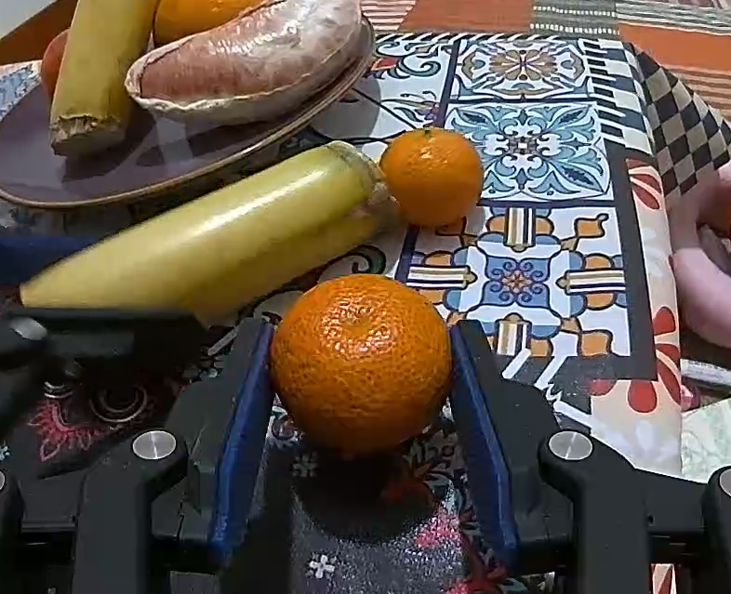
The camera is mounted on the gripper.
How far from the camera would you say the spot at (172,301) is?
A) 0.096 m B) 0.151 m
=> B
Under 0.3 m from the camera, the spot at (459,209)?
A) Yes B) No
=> A
